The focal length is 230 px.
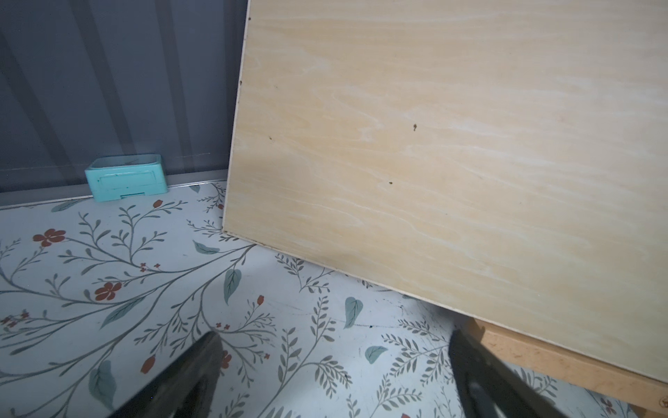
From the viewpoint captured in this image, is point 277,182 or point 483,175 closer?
point 483,175

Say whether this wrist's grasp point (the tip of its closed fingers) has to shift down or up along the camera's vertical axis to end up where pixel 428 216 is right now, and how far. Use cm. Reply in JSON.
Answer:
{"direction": "up", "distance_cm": 4.5}

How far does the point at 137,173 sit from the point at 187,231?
72 millimetres

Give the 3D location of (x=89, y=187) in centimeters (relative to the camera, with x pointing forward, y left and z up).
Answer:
(24.0, 25.0, 2.0)

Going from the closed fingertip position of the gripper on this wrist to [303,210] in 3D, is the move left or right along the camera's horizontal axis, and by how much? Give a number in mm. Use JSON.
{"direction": "left", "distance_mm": 27}

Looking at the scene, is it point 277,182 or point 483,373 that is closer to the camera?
point 483,373

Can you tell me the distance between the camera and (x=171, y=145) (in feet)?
0.935

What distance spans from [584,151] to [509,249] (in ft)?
0.258

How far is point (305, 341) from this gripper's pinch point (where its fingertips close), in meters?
0.123

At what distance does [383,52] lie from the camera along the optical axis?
0.554ft

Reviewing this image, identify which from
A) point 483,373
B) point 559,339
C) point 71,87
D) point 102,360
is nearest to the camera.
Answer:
point 483,373

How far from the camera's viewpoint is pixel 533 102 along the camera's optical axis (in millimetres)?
156

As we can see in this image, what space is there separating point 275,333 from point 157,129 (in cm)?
24.7

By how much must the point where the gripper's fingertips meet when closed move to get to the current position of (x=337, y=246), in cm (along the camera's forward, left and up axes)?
(11.3, -0.4, 1.9)

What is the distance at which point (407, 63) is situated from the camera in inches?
6.56

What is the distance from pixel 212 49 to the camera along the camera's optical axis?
245 millimetres

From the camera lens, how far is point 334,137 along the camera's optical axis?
0.188 m

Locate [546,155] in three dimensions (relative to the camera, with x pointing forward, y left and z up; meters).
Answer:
(0.163, -0.149, 0.035)

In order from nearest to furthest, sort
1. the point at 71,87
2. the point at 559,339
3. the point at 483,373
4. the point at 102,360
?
the point at 483,373, the point at 102,360, the point at 559,339, the point at 71,87

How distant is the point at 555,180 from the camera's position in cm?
16.8

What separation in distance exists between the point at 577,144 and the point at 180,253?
327mm

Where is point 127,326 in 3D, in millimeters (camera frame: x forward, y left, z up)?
(175, 153, -82)

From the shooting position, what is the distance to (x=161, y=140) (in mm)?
277

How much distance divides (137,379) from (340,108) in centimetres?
22.8

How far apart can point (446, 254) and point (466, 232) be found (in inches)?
0.85

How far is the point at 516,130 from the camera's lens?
0.161 m
